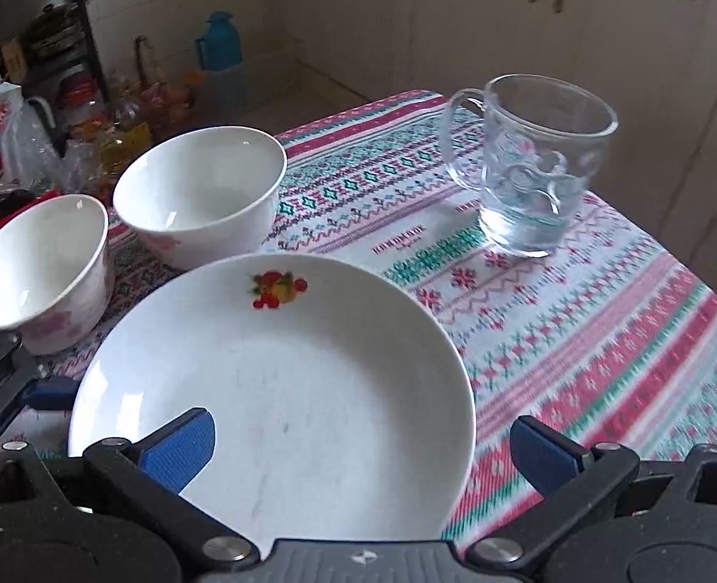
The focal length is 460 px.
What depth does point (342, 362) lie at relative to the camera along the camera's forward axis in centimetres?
23.7

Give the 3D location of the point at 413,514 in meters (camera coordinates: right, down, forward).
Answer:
(0.021, 0.088, 0.166)

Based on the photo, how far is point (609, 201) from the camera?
81.2 centimetres

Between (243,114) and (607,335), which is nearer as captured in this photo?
(607,335)

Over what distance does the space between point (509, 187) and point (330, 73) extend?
4.510 feet

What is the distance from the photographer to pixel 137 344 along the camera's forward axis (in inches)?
8.59

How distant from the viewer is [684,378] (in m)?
0.221

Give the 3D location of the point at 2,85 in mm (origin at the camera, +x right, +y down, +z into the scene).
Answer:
(-903, -533, 814)

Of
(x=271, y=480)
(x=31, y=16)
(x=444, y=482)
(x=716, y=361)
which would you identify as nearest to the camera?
(x=444, y=482)

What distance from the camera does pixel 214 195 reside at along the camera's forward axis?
312 mm

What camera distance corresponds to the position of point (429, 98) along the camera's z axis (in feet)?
1.414

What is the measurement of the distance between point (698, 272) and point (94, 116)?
5.299 ft

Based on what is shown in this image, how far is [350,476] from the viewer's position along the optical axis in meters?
0.197

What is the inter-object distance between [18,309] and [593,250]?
0.395 meters

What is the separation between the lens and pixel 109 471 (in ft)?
0.247

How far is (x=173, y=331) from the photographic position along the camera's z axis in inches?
9.11

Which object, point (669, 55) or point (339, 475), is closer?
point (339, 475)

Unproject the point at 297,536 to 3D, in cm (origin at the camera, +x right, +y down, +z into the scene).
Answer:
(-2.7, 10.6, 17.8)

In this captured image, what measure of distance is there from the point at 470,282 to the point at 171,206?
0.676ft

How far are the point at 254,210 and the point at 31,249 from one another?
0.173 meters

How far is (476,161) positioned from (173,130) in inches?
49.71

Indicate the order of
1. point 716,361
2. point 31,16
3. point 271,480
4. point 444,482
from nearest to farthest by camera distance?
point 444,482 < point 271,480 < point 716,361 < point 31,16
